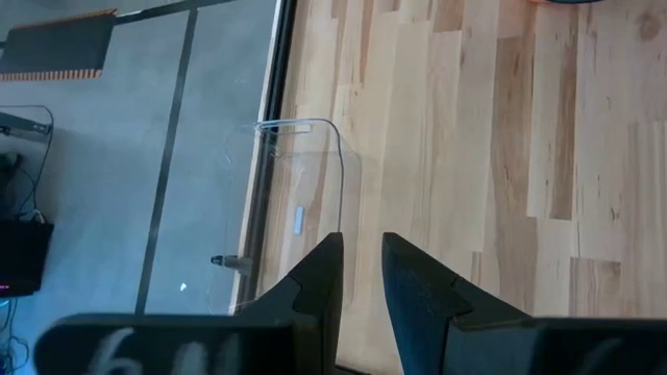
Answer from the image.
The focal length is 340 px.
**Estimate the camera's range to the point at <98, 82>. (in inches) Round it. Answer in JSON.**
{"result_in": 93}

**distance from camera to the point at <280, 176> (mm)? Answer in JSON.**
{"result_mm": 539}

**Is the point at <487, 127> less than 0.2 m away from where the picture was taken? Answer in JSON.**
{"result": false}

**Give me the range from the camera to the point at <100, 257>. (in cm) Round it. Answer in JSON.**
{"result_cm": 203}

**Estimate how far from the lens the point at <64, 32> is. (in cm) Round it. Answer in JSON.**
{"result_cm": 266}

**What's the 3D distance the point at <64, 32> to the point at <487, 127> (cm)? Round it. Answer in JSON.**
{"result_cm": 345}

